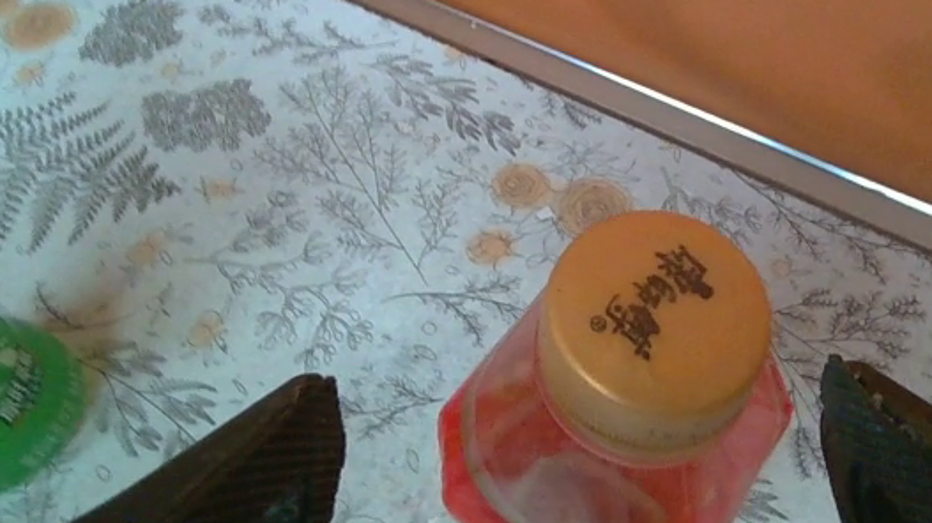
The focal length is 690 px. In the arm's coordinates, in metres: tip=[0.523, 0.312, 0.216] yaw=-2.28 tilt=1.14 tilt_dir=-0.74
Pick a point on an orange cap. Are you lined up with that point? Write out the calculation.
Orange cap: pixel (653, 324)
Where the gripper would land, going straight down: (581, 401)
Gap right in the image ~ 0.009 m
Gap up in the image ~ 0.004 m
Image right, in the arm's axes = (cos(yaw), sin(yaw)) = (cos(-2.28), sin(-2.28)) = (-0.651, -0.759)
Image up, in the arm's axes = (-sin(yaw), cos(yaw)) = (0.759, -0.651)
Move = gap right * image right + gap up * image up = 0.009 * (-0.651, -0.759) + 0.004 * (0.759, -0.651) = (-0.003, -0.009) m
New position = tip + move = (0.523, 0.312) + (-0.003, -0.009) = (0.520, 0.303) m
Distance to move = sqrt((-0.003)**2 + (-0.009)**2) = 0.009 m
Lined up (within 0.02 m)? 0.009 < 0.02, so yes
